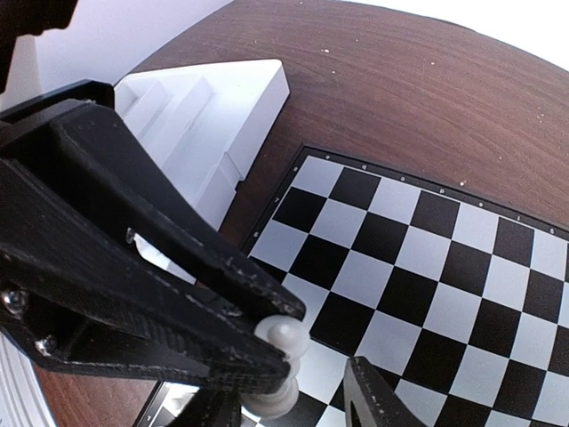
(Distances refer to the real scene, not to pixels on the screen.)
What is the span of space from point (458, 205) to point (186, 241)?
19.7 cm

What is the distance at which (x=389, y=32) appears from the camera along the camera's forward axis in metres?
0.360

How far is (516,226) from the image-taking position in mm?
175

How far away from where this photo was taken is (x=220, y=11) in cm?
55.2

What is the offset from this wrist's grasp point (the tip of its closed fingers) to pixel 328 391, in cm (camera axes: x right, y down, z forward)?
(2.1, 5.1, 6.2)

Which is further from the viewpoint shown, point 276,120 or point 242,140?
point 276,120

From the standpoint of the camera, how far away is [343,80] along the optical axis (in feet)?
1.044

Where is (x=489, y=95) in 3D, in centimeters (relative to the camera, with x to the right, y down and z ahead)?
(21.9, -12.6, 26.3)

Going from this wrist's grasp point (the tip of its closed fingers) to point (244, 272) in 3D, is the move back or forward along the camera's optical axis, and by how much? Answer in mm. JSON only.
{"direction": "back", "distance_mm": 28}

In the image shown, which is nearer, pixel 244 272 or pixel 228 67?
pixel 244 272

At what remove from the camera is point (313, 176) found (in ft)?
0.775

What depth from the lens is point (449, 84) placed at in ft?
0.927

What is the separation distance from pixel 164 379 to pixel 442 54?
41.3 centimetres

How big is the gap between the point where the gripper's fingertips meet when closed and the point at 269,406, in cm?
2.0

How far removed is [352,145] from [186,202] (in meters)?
0.222

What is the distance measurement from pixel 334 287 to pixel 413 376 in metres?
0.076

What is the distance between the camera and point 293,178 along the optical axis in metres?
0.240

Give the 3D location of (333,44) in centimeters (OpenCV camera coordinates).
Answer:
(6.1, -22.5, 36.5)

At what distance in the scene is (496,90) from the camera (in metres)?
0.265

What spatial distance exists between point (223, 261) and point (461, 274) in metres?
0.168

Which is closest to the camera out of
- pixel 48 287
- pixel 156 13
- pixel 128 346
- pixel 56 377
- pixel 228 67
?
pixel 48 287

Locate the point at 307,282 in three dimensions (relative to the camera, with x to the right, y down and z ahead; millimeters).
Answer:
(12, 47, 193)

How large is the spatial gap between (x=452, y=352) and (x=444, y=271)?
52 millimetres

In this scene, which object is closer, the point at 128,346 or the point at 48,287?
the point at 48,287

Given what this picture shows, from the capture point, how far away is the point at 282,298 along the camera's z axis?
0.218 ft

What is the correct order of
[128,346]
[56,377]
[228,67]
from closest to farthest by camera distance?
1. [128,346]
2. [56,377]
3. [228,67]

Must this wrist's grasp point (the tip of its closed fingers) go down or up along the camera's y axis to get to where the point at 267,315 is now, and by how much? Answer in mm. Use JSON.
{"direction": "up", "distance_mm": 30}
